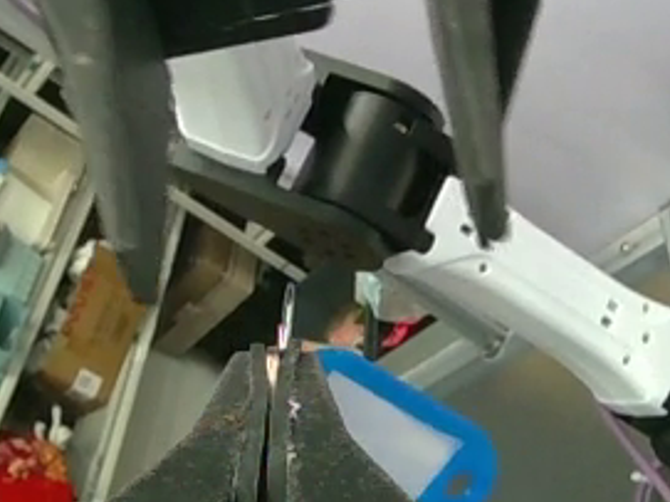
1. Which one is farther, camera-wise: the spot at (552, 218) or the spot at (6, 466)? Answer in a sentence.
Between the spot at (552, 218) and the spot at (6, 466), the one lying at greater depth is the spot at (6, 466).
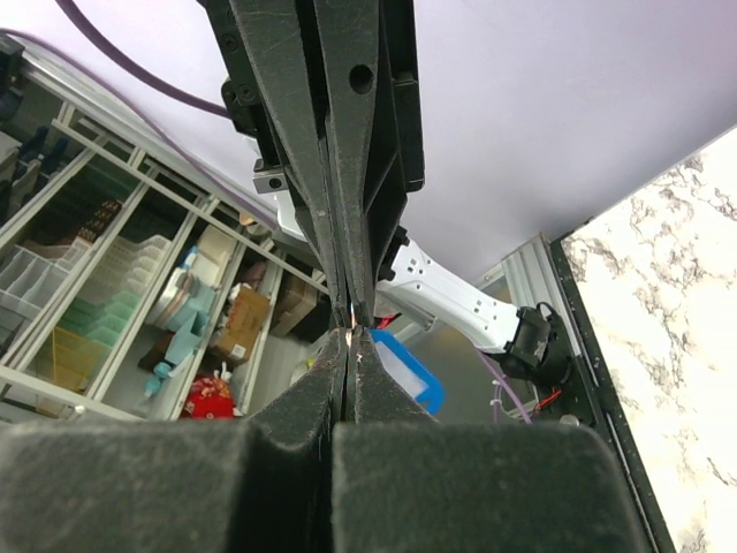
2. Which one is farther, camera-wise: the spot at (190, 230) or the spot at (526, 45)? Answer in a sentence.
Between the spot at (190, 230) and the spot at (526, 45), the one lying at greater depth is the spot at (190, 230).
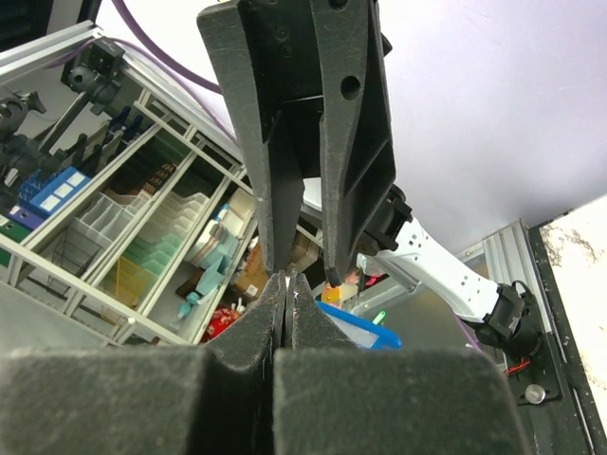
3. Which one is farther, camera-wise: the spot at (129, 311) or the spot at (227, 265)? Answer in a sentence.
Between the spot at (129, 311) and the spot at (227, 265), the one lying at greater depth is the spot at (227, 265).
